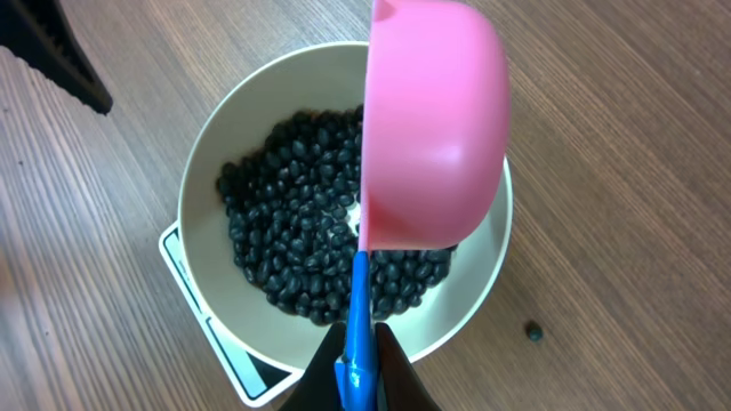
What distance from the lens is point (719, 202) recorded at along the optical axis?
24.2cm

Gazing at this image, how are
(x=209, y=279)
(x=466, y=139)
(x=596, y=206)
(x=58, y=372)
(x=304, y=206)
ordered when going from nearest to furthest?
(x=466, y=139), (x=209, y=279), (x=304, y=206), (x=596, y=206), (x=58, y=372)

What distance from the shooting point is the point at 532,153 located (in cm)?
26.8

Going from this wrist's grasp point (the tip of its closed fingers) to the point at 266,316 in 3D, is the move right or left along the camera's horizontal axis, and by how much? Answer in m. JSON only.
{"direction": "left", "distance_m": 0.052}

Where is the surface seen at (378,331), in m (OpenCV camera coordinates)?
(0.004, 0.029, 0.085)

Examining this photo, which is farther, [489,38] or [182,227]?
[182,227]

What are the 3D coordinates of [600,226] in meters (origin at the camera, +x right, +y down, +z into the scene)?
(0.164, 0.015, 0.252)

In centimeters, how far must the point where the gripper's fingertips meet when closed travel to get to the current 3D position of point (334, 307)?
12.3

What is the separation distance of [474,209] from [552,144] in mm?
203

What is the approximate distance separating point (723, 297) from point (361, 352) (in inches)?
11.14

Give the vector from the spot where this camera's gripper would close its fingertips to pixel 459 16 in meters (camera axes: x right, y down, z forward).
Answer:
(0.027, -0.086, 0.005)

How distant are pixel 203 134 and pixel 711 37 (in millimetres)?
349

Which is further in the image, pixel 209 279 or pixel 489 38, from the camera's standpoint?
pixel 209 279

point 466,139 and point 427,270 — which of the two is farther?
point 427,270

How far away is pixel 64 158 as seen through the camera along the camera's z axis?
13.52 inches

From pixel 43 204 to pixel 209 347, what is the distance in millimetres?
214

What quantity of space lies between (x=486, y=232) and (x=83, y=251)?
1.106 feet

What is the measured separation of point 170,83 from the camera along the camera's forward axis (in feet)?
1.098

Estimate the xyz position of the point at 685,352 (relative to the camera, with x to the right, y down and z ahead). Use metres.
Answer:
(0.205, 0.093, 0.231)

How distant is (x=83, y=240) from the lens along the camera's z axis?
1.064 ft

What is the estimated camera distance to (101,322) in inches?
12.12

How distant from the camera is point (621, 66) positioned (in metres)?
0.268

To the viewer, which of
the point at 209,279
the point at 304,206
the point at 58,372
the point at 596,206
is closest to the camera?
the point at 209,279

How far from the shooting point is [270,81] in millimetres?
215

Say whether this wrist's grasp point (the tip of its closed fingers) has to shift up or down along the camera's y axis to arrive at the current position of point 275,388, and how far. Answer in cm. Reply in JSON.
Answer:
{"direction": "down", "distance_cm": 9.3}

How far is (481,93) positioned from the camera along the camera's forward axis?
0.093 metres

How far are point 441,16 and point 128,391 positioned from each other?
347mm
